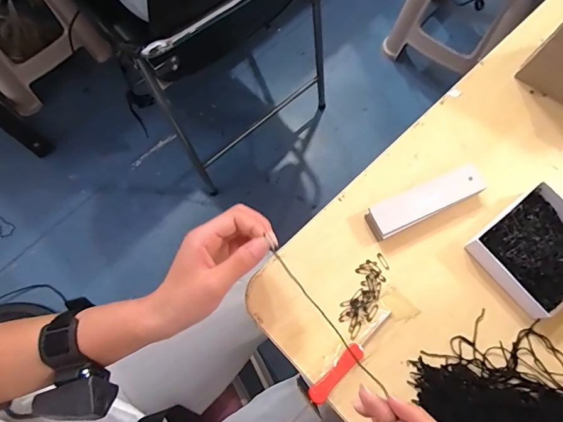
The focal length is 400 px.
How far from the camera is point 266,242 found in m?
0.329

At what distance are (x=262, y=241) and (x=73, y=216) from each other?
3.664 ft

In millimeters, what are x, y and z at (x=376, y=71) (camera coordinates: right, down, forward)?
(326, -482, 1363)

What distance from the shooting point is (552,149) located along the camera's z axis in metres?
0.450

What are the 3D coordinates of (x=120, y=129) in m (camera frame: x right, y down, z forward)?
(-0.521, -0.264, 1.285)

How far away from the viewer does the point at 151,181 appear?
1.269m

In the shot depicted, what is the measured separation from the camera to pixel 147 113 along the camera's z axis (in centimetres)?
126.3

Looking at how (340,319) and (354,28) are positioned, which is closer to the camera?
(340,319)

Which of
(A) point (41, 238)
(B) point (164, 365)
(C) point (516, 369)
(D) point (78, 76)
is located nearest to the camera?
(C) point (516, 369)

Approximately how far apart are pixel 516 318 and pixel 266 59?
47.39 inches

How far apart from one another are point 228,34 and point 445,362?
71.0 centimetres

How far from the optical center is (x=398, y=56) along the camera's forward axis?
52.31 inches

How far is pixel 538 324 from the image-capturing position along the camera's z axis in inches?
15.33

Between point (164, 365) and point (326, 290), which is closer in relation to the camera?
point (326, 290)

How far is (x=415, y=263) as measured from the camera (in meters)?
0.409

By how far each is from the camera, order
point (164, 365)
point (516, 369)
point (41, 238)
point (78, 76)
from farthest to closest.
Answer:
point (78, 76) → point (41, 238) → point (164, 365) → point (516, 369)

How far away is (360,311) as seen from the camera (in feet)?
1.292

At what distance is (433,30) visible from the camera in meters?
1.365

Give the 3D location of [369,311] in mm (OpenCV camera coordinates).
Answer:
(88, 100, 393)

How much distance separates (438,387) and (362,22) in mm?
1351

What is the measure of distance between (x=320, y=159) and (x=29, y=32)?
1.107 metres

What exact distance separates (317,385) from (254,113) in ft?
3.541

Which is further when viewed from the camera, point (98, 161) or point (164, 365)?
point (98, 161)
